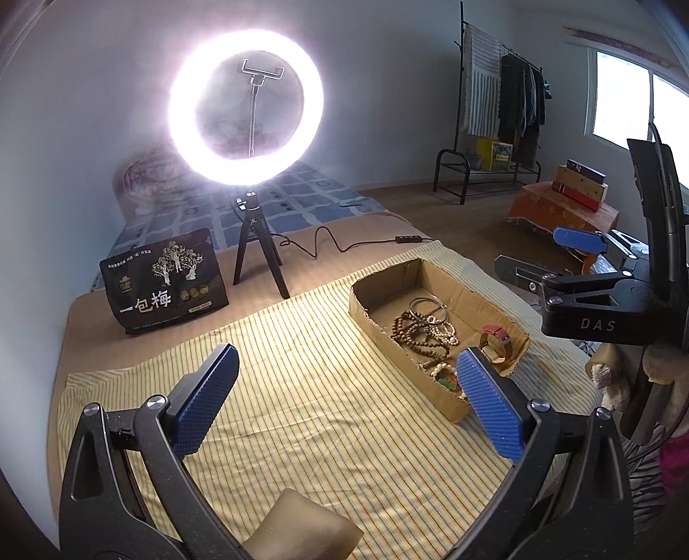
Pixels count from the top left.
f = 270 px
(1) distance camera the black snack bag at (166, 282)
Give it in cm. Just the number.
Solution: 39.2
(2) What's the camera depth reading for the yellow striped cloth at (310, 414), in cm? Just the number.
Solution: 30.0
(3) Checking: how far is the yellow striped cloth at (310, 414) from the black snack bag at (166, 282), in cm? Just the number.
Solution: 32.8
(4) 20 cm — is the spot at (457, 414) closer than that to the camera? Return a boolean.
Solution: False
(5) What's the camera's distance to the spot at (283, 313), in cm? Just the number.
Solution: 45.2
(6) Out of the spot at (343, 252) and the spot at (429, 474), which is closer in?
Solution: spot at (429, 474)
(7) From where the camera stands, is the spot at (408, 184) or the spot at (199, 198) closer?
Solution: spot at (199, 198)
